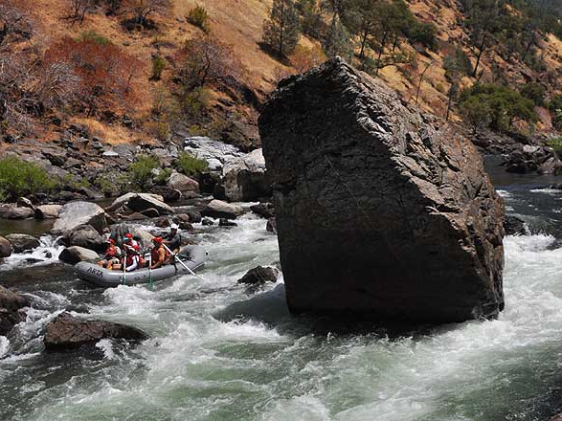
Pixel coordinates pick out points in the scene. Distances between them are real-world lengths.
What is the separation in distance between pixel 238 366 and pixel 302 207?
282cm

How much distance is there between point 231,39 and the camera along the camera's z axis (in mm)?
53919

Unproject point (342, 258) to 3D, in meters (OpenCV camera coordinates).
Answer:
(1.06, 0.83, 9.67)

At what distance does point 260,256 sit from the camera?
51.5 ft

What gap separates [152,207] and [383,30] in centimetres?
6050

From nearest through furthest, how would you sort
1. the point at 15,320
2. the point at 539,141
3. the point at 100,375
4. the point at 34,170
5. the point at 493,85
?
the point at 100,375 < the point at 15,320 < the point at 34,170 < the point at 539,141 < the point at 493,85

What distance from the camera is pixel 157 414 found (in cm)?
729

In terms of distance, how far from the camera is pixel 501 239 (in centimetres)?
1038

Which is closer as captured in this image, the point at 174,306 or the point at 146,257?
the point at 174,306

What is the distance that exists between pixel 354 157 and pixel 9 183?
799 inches

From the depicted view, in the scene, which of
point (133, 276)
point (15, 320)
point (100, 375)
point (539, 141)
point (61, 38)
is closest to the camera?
point (100, 375)

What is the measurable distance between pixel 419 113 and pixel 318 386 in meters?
5.21

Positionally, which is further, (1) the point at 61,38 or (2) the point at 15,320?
(1) the point at 61,38

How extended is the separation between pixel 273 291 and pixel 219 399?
183 inches

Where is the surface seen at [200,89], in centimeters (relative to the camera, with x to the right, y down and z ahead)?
(-604, -922, 4399)

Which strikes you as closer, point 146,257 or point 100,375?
point 100,375

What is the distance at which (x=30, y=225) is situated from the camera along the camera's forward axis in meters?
20.7

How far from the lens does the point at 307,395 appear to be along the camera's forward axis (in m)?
7.38

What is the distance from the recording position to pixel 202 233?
1966 cm

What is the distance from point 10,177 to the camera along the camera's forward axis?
25027 mm

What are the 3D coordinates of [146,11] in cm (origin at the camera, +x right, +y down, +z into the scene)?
(-1138, -1693, 4971)

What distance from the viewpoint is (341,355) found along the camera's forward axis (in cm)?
858

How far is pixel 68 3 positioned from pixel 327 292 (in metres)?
44.9
